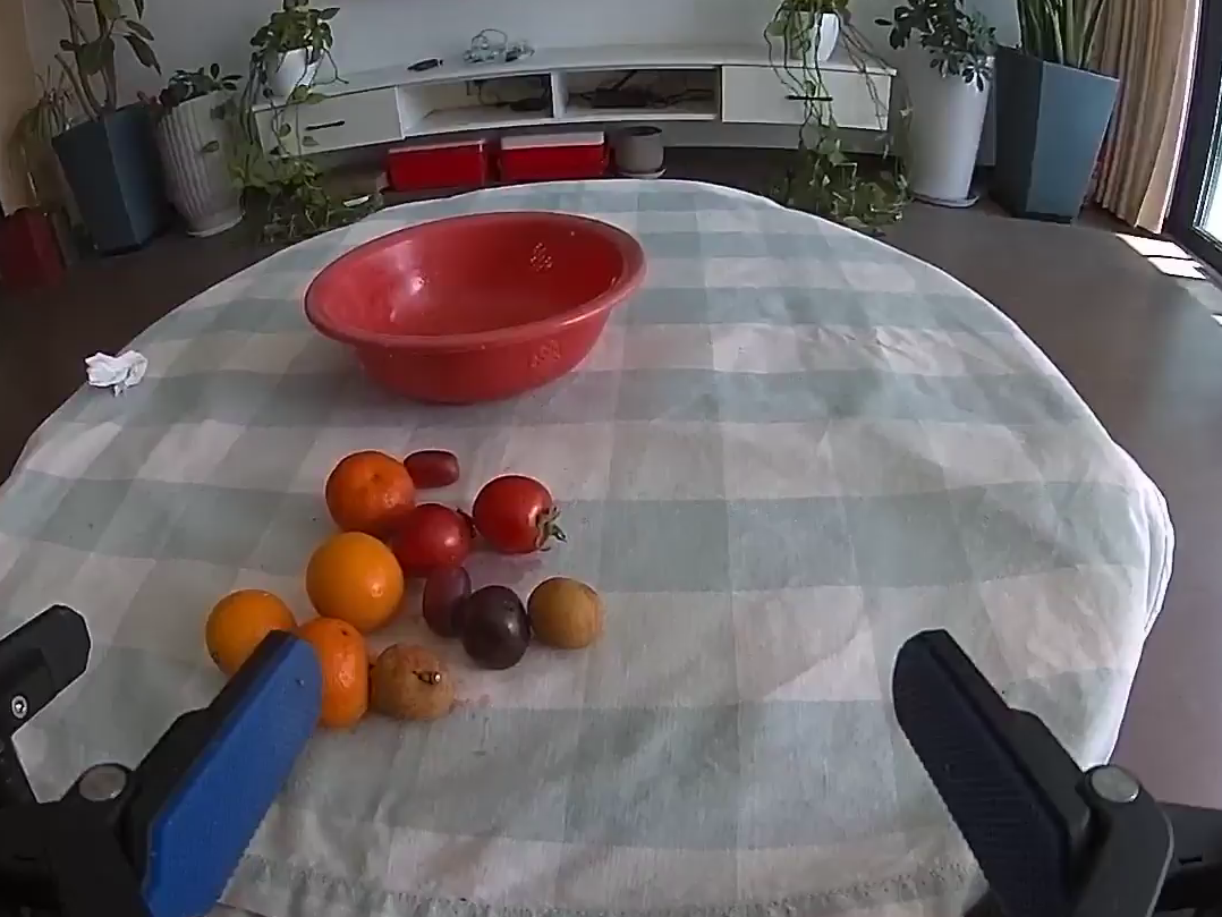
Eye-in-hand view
Prompt: open gripper how much for the small red tomato at pixel x=518, y=518?
[1] 5.4 centimeters
[2] 3.3 centimeters
Response: 2

Prompt: From the camera's point of view, is the red colander bowl or the small red tomato at pixel x=518, y=518 farther away?
[1] the small red tomato
[2] the red colander bowl
Response: 2

Prompt: Which object lies further away from the lens, the brown fruit at pixel x=410, y=687 or the white tissue?
[1] the brown fruit
[2] the white tissue
Response: 2

